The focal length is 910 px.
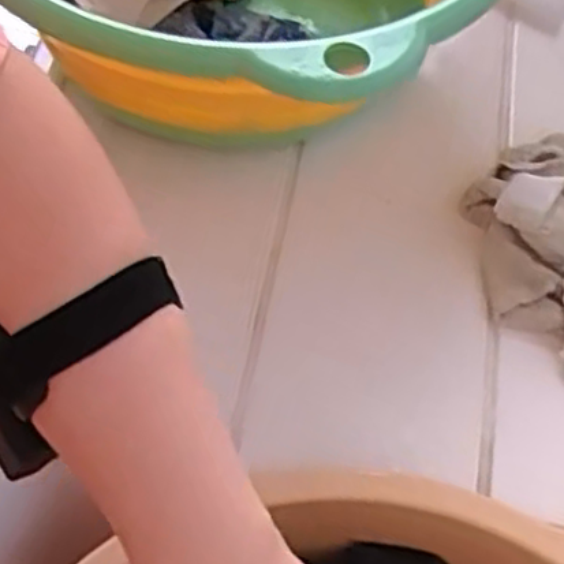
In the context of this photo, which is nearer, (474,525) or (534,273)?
(474,525)

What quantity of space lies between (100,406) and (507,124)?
16.29 inches

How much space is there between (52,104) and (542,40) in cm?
45.3

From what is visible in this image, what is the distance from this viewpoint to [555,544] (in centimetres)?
44.9

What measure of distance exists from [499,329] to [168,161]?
233 mm

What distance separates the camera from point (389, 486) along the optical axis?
46.6 centimetres

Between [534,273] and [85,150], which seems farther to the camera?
[534,273]

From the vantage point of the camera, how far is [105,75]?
1.689 ft

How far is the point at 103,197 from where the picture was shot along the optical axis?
344 millimetres

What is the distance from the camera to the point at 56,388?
333mm

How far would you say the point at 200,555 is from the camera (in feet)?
1.081

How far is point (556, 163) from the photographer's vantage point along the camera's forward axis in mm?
557

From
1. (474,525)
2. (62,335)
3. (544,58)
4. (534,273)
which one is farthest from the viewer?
(544,58)

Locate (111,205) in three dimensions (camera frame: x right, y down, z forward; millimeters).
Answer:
(-65, -29, 345)

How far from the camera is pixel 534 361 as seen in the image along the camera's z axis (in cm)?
52.5

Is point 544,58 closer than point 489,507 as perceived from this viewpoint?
No

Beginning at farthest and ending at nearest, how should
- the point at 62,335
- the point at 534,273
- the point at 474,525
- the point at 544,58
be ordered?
1. the point at 544,58
2. the point at 534,273
3. the point at 474,525
4. the point at 62,335

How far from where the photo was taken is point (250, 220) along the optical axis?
22.52 inches

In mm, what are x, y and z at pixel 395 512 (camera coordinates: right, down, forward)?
(58, 118, 468)

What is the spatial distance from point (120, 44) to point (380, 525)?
0.920 feet

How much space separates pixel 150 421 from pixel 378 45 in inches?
8.93

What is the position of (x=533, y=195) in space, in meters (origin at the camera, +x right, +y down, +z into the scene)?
(0.148, -0.051, 0.539)

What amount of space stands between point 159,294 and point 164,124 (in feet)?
0.799
